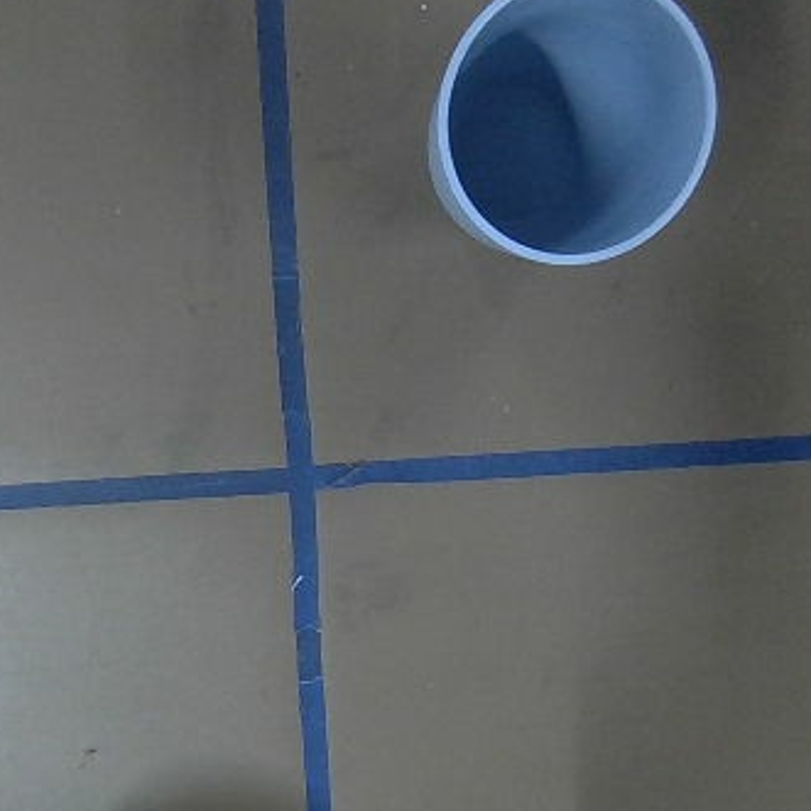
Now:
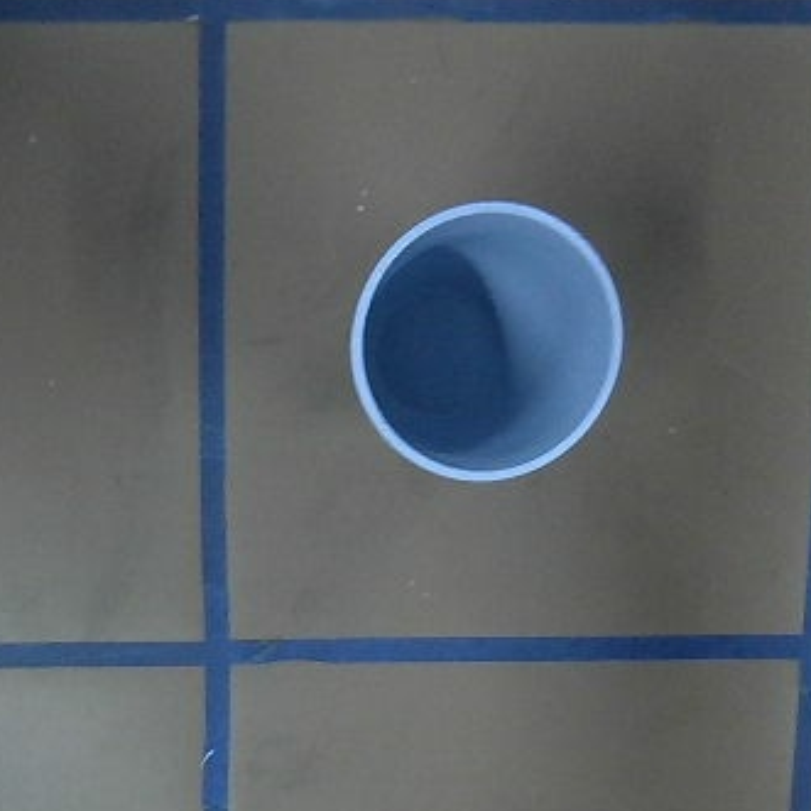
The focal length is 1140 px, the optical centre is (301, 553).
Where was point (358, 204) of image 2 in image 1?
[423, 1]
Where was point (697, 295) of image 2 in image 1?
[779, 77]
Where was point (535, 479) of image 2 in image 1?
[618, 277]
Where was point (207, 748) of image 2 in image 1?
[296, 574]
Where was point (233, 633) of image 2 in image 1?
[316, 458]
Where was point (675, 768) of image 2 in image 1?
[763, 571]
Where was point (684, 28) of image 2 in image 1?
out of view
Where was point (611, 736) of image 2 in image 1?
[698, 542]
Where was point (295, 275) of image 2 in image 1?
[361, 82]
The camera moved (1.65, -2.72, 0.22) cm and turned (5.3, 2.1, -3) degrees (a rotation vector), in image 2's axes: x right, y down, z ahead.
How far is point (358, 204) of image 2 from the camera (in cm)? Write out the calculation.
Same point in image 1: (423, 1)
Lens distortion: small
With the camera's turn undone = (423, 1) rotated by (-5.3, -2.1, 3) degrees = (402, 133)
Shift in y = 133 − 204 = -71 px
Pixels from centre = 133 − 553 = -420 px
Depth = (focal length × move down − pixels from centre × move ahead) / shift = (1140 × (-2.72) − (-420) × 0.22) / (-71) = (-3100.8 − (-92.4)) / (-71) = -3008.4 / (-71) = 42.4 cm
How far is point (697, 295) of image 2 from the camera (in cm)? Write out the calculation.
Same point in image 1: (779, 77)
Lens distortion: small
With the camera's turn undone = (779, 77) rotated by (-5.3, -2.1, 3) degrees = (737, 225)
Shift in y = 225 − 295 = -70 px
Pixels from centre = 225 − 553 = -328 px
Depth = (focal length × move down − pixels from centre × move ahead) / shift = (1140 × (-2.72) − (-328) × 0.22) / (-70) = (-3100.8 − (-72.16)) / (-70) = -3028.64 / (-70) = 43.3 cm
